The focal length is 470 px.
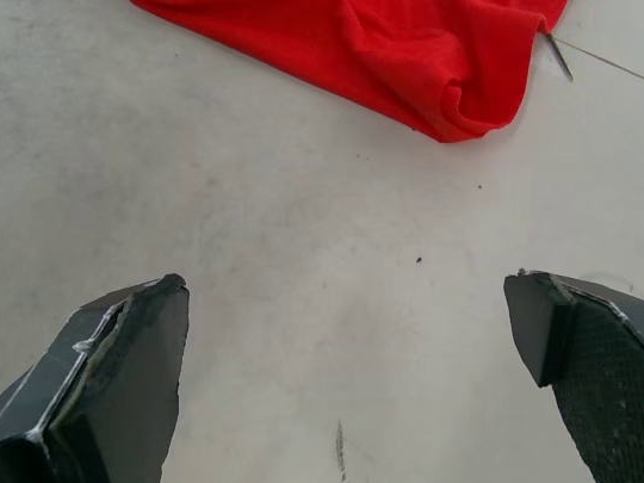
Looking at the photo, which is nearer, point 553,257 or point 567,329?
point 567,329

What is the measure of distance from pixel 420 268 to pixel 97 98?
175 millimetres

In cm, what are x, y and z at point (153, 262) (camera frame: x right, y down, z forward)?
(-7.1, 0.9, 19.3)

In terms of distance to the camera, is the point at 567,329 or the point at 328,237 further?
the point at 328,237

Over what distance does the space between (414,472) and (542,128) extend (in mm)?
176

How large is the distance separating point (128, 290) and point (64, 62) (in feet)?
0.655

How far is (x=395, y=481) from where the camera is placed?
16.4 centimetres

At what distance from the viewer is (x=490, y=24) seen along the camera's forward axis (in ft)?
0.811

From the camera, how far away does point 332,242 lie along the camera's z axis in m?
0.203

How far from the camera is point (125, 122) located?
0.219 m

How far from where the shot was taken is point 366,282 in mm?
197

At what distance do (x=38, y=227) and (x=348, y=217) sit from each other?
13.4 cm

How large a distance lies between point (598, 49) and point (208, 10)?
0.223 m

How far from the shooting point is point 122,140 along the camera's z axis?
21.5 centimetres

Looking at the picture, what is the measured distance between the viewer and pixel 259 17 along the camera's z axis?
0.810ft

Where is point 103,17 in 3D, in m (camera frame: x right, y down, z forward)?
(-0.118, -0.121, 0.244)

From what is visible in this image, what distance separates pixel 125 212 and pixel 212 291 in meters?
0.054

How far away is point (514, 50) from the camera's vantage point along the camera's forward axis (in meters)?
0.242

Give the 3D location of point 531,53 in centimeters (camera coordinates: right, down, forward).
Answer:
(10.8, -9.7, 23.9)

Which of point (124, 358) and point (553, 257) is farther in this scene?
point (553, 257)

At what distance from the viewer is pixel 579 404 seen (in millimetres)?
81
